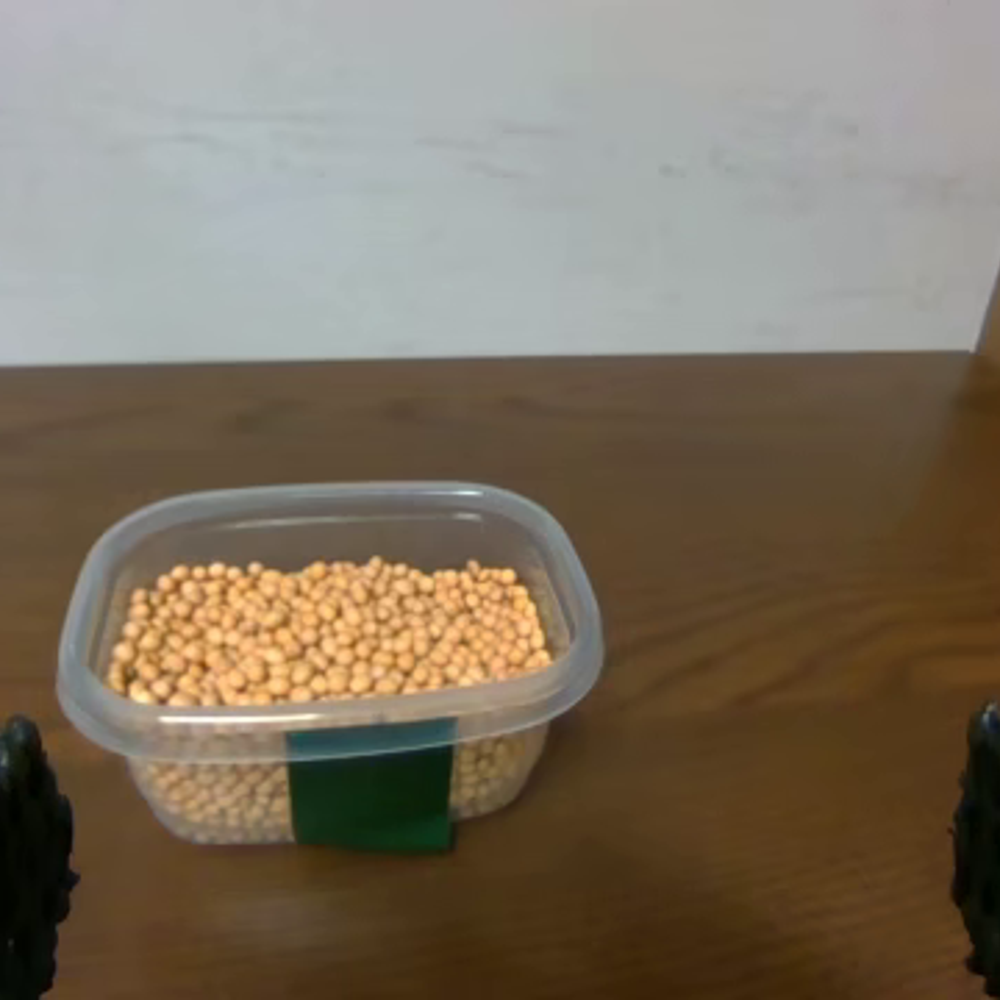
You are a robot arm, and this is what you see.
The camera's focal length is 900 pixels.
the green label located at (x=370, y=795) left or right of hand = left
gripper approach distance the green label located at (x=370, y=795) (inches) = 5.0
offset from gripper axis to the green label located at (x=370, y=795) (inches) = left: 1.4, then down: 4.5
